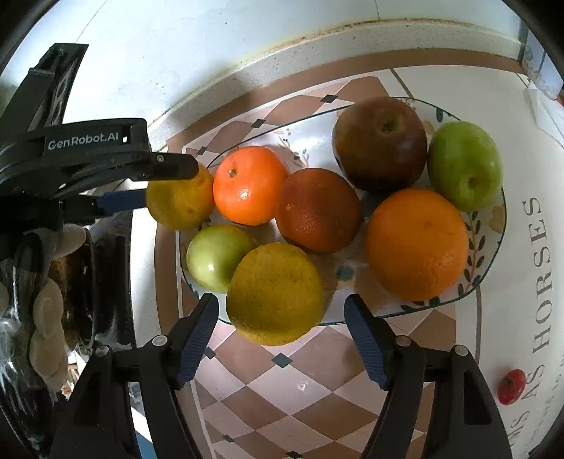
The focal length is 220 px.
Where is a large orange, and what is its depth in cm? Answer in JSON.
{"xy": [417, 243], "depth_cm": 8.9}
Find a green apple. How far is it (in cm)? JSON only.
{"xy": [216, 257], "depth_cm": 14.0}
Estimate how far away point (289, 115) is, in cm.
20.4
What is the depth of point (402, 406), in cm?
4.0
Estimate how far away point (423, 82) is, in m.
0.14
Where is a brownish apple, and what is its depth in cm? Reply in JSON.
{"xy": [379, 141], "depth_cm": 10.1}
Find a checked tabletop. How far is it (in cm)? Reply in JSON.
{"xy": [300, 385], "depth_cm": 15.5}
